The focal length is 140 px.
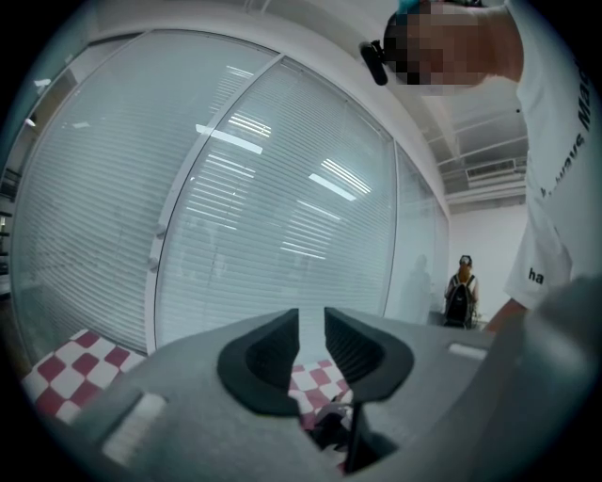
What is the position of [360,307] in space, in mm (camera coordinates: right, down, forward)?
(313, 365, 699)

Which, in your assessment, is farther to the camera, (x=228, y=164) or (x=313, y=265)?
(x=313, y=265)

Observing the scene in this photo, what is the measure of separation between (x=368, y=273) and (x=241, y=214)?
69.4cm

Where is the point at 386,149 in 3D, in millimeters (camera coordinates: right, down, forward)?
(704, -775, 983)

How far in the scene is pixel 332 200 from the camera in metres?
0.639

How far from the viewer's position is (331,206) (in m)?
0.634

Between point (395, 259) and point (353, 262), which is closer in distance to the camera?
point (353, 262)

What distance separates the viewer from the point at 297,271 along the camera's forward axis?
1.750ft

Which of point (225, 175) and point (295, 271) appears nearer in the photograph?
point (225, 175)

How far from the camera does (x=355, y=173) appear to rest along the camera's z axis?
73.5 centimetres

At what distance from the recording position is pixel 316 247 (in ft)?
1.907

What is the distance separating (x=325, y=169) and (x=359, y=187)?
0.793 feet

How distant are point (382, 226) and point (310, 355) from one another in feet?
2.695

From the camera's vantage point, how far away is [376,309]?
30.50 inches

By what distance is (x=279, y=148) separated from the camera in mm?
523

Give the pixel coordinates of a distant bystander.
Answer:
(462, 294)

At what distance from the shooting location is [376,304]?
30.52 inches

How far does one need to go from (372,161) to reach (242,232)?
93.2cm
